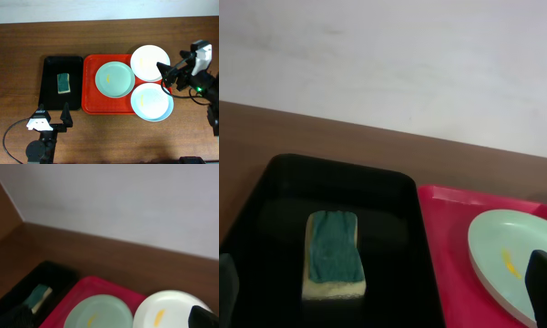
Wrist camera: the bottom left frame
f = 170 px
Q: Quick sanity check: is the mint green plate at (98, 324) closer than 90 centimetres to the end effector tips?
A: Yes.
